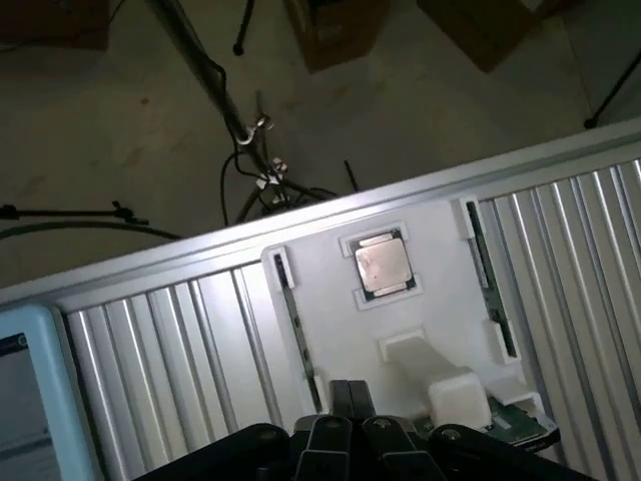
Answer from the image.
<question>Compare the point at (x=533, y=415) with the point at (x=216, y=77): which one is closer to the camera?</question>
<answer>point at (x=533, y=415)</answer>
<question>In three-dimensional space, how far apart are the point at (x=486, y=95) and the point at (x=92, y=313)? Report lengths in meters. Digits only.</question>
<answer>1.27</answer>
<question>Do you think the point at (x=92, y=313) or the point at (x=157, y=40) is closer to the camera?</question>
<answer>point at (x=92, y=313)</answer>
